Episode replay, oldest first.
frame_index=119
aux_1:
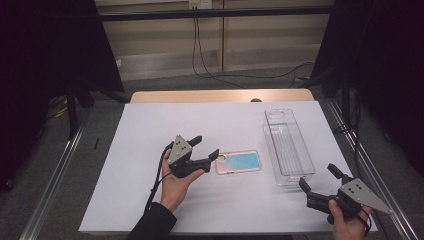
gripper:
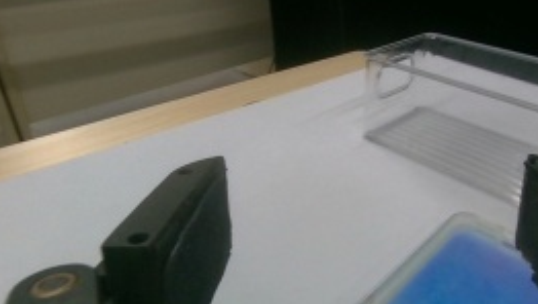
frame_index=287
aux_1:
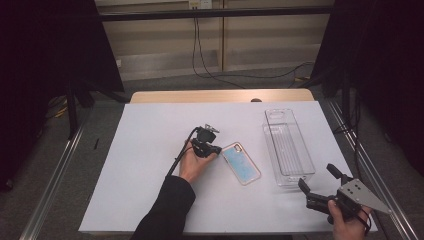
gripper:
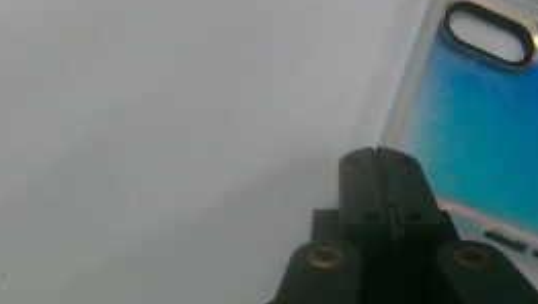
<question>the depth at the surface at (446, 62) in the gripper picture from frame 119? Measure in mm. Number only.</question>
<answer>377</answer>
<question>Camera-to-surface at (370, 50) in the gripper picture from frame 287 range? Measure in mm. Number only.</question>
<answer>128</answer>
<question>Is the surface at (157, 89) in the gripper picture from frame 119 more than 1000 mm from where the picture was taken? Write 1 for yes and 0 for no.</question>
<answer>1</answer>
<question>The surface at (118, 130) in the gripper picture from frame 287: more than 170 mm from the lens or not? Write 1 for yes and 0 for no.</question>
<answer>0</answer>
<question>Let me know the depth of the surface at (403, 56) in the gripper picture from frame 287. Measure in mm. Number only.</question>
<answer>127</answer>
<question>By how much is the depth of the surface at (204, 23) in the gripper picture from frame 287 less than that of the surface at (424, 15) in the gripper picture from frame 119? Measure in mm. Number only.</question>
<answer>1005</answer>
